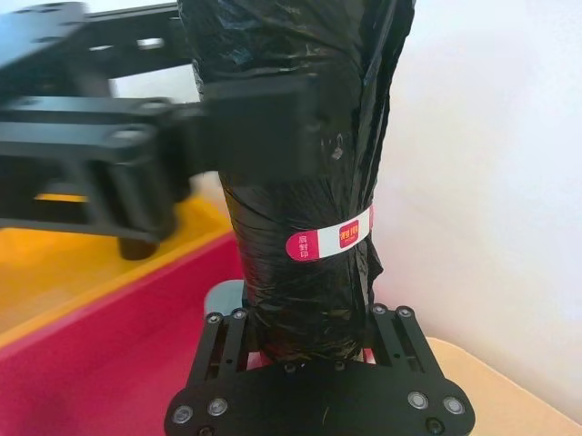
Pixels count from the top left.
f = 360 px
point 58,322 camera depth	25.0 centimeters
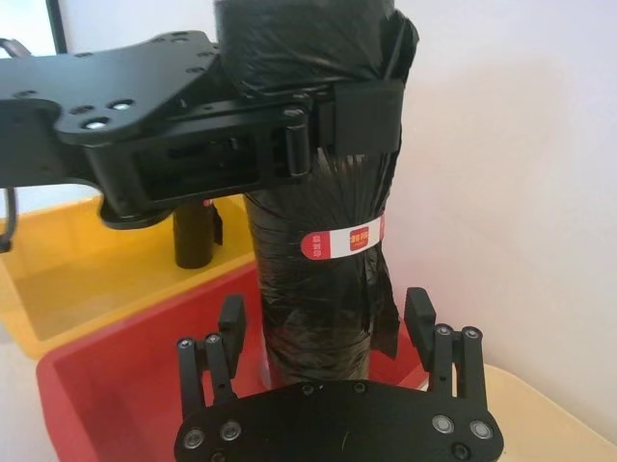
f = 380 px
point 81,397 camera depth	27.7 centimeters
